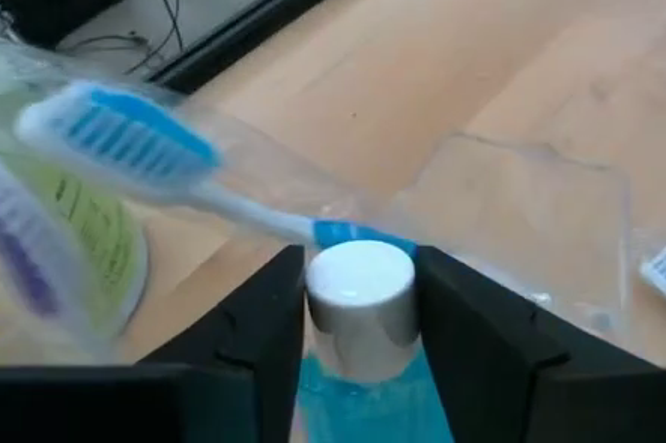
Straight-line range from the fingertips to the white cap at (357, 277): 0.5 in.
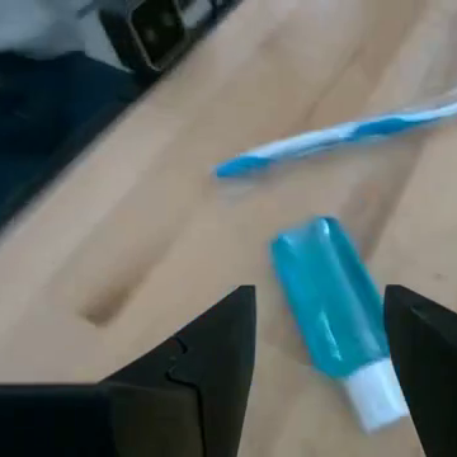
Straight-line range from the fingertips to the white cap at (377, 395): 2.7 in.
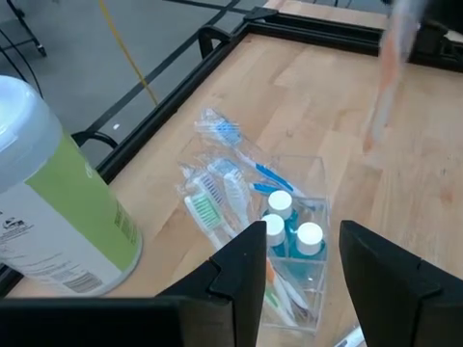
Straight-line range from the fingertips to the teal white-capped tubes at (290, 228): 7.2 in.
